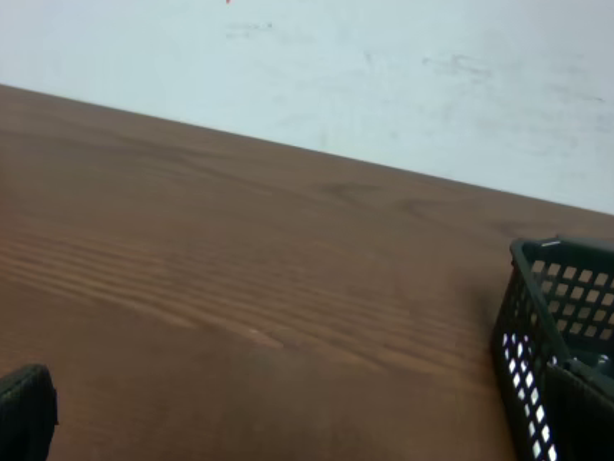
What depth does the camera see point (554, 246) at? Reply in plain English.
In this image, the depth of point (554, 246) is roughly 12.8 in.
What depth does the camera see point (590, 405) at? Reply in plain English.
In this image, the depth of point (590, 405) is roughly 2.9 in.
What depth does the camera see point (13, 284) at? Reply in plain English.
In this image, the depth of point (13, 284) is roughly 13.3 in.
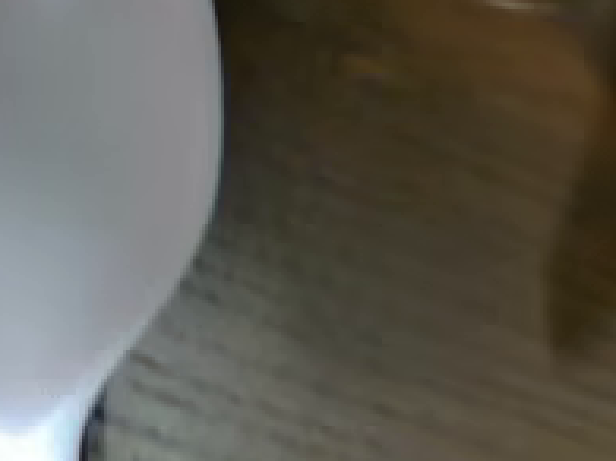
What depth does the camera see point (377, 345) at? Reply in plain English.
In this image, the depth of point (377, 345) is roughly 4.3 in.
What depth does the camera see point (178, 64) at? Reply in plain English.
In this image, the depth of point (178, 64) is roughly 3.4 in.
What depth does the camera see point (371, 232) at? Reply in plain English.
In this image, the depth of point (371, 232) is roughly 4.0 in.
